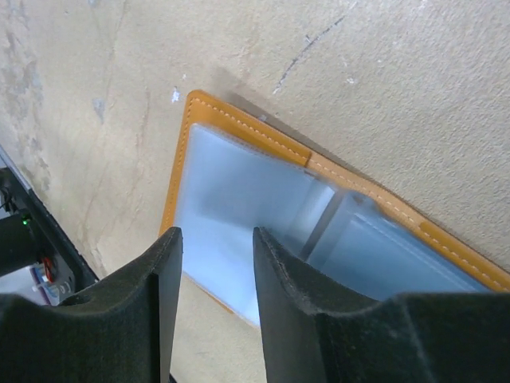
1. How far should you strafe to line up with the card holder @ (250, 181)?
Right: 0.014 m.
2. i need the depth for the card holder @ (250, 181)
Approx. 0.139 m.
